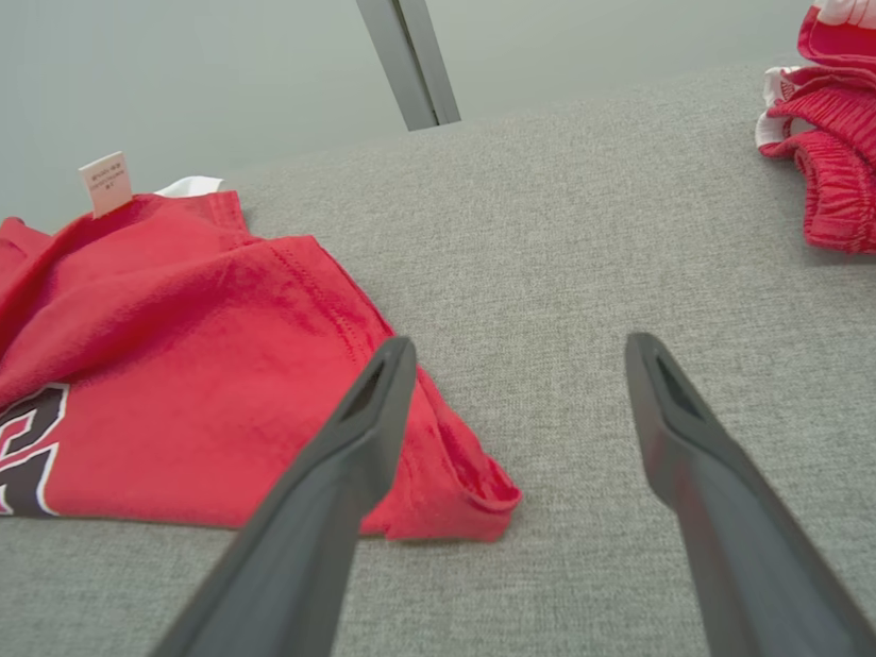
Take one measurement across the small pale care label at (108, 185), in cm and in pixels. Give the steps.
Real size ≈ 2.8 cm
Endpoints: (100, 159), (116, 208)
Apparent size = √((116 - 100)² + (208 - 159)²) = 52 px
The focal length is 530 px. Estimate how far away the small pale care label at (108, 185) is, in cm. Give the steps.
Depth = focal length · real size / apparent size = 530 · 2.8 / 52 = 28.5 cm
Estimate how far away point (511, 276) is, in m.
0.23
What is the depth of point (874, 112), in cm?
18.6
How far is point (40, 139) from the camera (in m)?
0.77
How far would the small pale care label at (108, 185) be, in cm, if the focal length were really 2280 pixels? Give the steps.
Depth = focal length · real size / apparent size = 2280 · 2.8 / 52 = 122.8 cm
